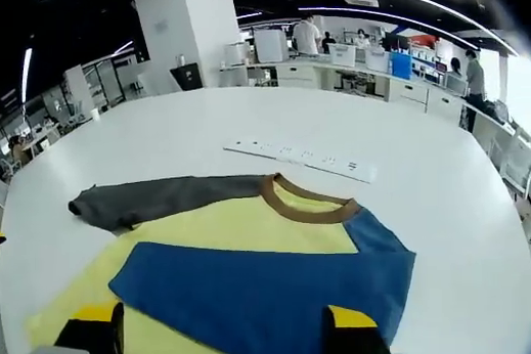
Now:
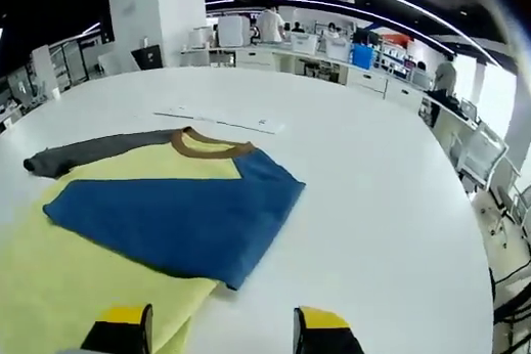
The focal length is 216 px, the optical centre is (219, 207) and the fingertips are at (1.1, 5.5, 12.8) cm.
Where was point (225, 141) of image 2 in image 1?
[327, 197]
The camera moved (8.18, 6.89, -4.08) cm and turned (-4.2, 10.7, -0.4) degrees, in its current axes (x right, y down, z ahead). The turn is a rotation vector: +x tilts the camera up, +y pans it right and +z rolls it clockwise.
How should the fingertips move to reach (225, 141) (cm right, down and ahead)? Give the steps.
In image 1: (327, 197)
Lens distortion: too large to triangulate
Depth ~ 32.8 cm
Right of the camera ~ 1.0 cm
Down from the camera ~ -10.4 cm
From the fingertips = (right, down, depth) - fingertips = (1.0, -10.4, 32.8) - (1.1, 5.5, 12.8) = (-0.1, -15.9, 20.0) cm
Is that point where the fingertips would close? no
